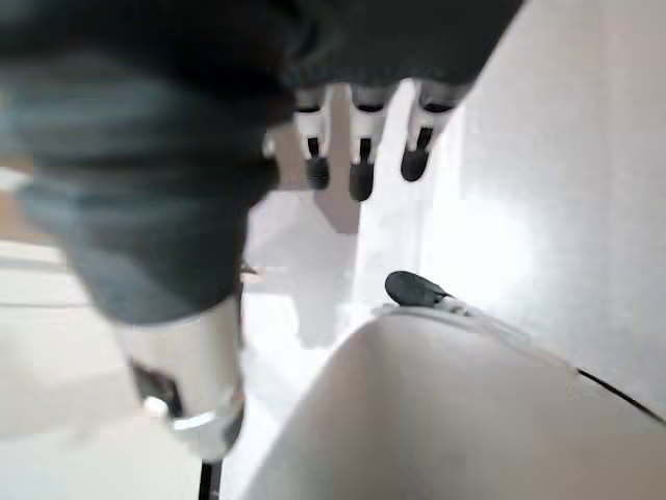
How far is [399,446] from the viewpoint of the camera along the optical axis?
90 mm

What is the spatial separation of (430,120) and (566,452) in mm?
124

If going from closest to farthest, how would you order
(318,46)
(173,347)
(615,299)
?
(318,46)
(173,347)
(615,299)

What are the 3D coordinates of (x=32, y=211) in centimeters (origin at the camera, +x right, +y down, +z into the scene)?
(-5.4, -1.0, 6.3)

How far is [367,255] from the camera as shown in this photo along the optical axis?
1.979 ft

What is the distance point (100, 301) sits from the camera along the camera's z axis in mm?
82

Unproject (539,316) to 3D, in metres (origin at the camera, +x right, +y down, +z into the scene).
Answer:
(0.358, 0.081, 0.532)

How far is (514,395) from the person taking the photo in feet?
0.417

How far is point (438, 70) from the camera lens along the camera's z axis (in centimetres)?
7.7

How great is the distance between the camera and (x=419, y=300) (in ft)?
1.814

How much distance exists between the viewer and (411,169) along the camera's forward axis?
15.8cm

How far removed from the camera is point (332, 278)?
0.616 meters

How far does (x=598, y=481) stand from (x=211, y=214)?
0.409ft

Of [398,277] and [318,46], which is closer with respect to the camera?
[318,46]

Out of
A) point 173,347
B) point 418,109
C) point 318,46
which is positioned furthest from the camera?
point 418,109

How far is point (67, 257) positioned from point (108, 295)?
0.012 m

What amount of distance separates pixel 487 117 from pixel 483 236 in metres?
0.193

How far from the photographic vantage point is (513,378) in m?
0.143

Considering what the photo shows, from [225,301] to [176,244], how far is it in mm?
29

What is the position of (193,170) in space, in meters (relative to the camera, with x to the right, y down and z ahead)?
(-0.023, -0.018, 0.060)

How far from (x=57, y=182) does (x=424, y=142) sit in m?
0.128

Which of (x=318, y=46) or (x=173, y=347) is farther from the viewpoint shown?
(x=173, y=347)

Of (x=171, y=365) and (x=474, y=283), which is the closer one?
(x=171, y=365)
